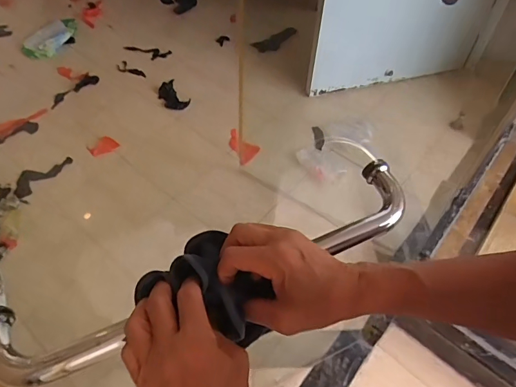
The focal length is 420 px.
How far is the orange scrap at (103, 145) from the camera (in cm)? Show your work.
Endpoints: (91, 155), (113, 138)
Real size ≈ 9.3 cm
Size in the image = √((113 - 91)² + (155 - 138)²) = 28 px
Depth = focal length · real size / size in the image = 420 · 9.3 / 28 = 139.5 cm
